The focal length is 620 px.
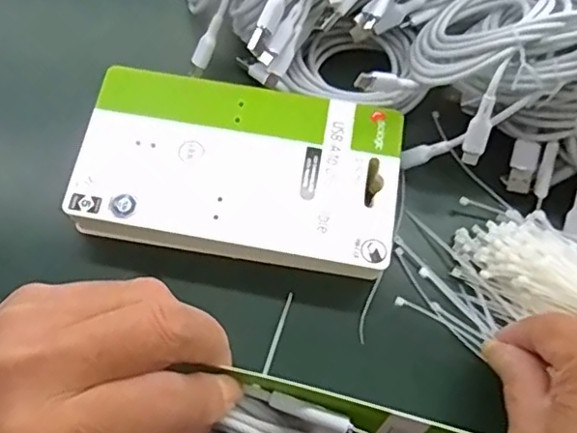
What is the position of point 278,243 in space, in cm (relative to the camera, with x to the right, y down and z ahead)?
(-0.6, 1.4, 34.0)

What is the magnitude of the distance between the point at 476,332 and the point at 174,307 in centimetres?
19.7

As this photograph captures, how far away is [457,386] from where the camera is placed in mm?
334

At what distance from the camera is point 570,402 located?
0.257 m

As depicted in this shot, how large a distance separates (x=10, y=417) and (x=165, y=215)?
0.168 metres

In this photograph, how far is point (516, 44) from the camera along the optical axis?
1.054 ft

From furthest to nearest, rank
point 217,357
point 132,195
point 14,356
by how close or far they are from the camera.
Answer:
1. point 132,195
2. point 217,357
3. point 14,356

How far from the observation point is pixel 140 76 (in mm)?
370

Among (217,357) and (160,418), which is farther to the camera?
(217,357)

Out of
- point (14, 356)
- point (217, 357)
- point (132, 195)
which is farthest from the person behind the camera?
point (132, 195)

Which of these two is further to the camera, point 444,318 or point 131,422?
point 444,318

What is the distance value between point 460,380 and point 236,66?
0.766 feet

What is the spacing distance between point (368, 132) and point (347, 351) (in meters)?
0.124

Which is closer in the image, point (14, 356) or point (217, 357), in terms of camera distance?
point (14, 356)

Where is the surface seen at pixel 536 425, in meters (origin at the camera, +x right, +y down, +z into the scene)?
(0.103, 0.087, 0.272)

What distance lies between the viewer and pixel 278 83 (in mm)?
382

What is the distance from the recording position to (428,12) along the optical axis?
38.5 centimetres

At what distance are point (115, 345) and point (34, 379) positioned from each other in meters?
0.027

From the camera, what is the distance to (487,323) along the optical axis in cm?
35.4

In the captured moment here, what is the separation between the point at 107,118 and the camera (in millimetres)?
356

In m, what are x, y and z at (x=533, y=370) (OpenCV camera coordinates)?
(0.113, 0.072, 0.302)

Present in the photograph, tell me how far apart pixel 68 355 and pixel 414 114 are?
0.284m

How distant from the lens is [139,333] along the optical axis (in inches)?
8.15
